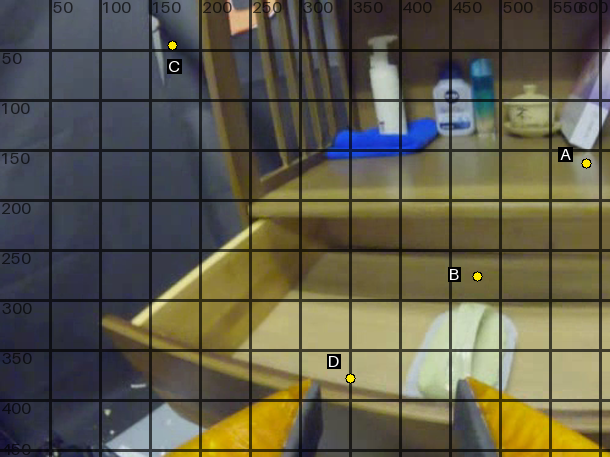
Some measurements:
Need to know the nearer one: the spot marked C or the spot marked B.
spot marked B

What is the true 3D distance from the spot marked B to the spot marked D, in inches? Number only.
7.5

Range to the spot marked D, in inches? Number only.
12.1

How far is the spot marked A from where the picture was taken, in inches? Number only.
13.6

